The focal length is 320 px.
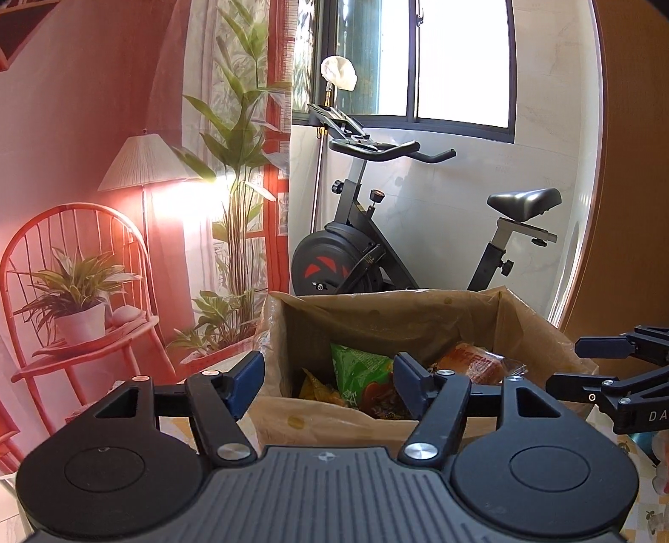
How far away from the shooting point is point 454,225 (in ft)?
4.08

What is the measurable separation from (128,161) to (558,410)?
2.601 feet

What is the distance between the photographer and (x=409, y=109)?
4.384ft

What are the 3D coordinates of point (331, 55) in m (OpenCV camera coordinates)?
(-0.009, -1.193, 1.466)

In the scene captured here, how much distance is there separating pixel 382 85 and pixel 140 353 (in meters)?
1.56

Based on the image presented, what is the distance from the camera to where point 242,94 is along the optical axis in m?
0.77

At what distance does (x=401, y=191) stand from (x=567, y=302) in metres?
0.94

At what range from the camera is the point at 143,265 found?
691 mm

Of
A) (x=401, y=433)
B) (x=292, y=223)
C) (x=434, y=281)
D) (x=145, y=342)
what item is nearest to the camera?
(x=401, y=433)

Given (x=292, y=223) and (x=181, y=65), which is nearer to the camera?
(x=181, y=65)

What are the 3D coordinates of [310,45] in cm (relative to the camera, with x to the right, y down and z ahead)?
(-12.3, -123.5, 141.5)

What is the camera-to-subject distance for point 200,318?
880 millimetres

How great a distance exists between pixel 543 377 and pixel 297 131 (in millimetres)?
1400

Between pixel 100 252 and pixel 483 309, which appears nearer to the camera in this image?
pixel 483 309

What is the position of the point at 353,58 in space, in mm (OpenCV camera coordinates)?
(107, -1171, 1467)

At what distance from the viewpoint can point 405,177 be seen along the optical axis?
1332mm

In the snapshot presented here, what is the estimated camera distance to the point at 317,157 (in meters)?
1.52

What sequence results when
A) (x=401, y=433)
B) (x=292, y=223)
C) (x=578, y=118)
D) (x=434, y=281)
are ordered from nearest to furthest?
(x=401, y=433), (x=578, y=118), (x=434, y=281), (x=292, y=223)

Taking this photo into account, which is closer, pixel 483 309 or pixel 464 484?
pixel 464 484

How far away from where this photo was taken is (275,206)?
1001mm

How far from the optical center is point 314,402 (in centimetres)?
18.4

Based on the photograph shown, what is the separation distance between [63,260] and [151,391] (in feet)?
2.27

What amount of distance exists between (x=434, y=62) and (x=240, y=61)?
961 millimetres
